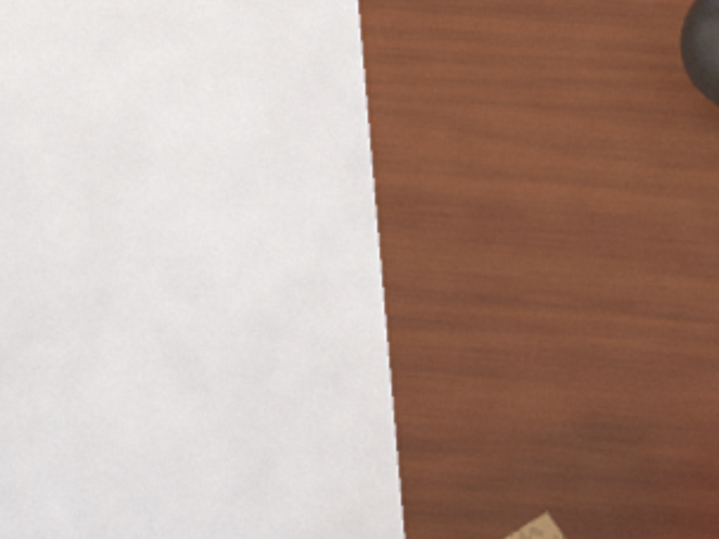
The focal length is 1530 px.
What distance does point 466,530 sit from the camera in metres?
0.555

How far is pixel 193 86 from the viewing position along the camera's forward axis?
63.1 cm

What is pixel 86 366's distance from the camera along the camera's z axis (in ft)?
1.912

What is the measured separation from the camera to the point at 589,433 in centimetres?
56.8

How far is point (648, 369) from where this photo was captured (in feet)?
1.893
